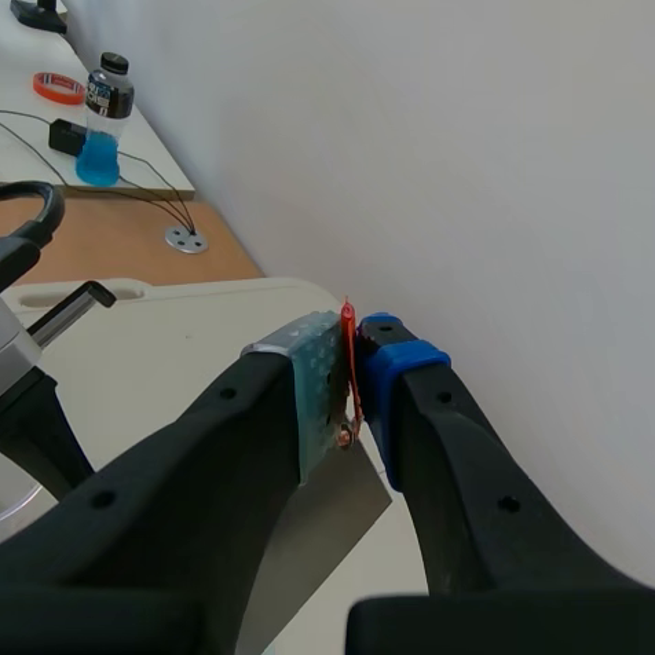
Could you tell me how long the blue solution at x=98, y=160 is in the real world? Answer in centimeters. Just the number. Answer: 9.4
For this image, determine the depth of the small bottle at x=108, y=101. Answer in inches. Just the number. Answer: 33.4
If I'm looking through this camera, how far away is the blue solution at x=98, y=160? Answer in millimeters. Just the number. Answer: 927
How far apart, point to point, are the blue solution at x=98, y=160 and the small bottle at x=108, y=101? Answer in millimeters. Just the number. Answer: 122
